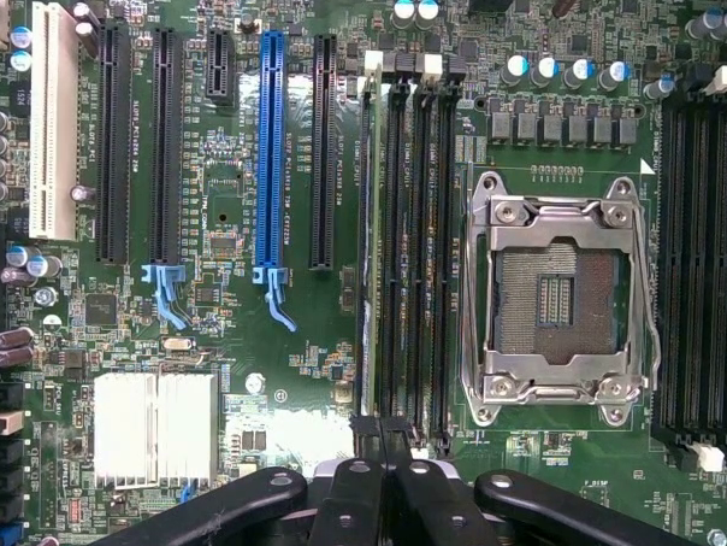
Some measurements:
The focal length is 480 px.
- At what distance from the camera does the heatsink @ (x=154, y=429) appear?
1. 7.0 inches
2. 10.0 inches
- 1.
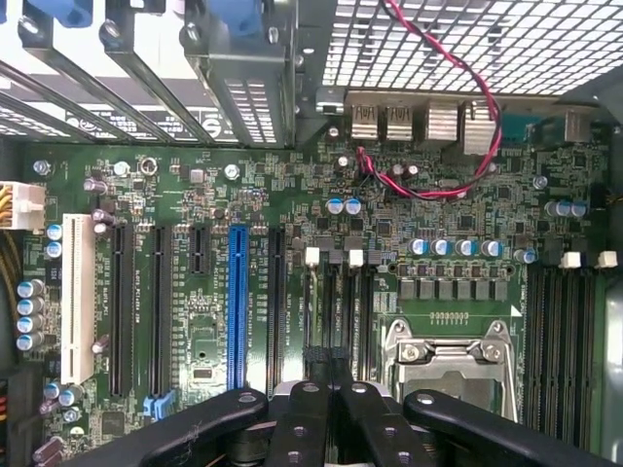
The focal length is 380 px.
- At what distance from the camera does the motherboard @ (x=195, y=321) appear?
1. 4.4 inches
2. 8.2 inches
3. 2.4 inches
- 2.
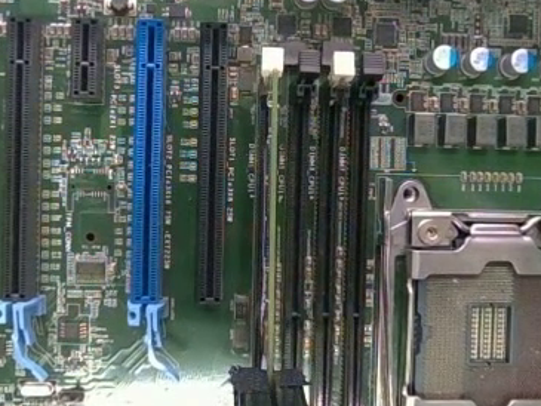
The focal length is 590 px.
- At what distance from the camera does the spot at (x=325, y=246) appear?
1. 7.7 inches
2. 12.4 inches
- 1.
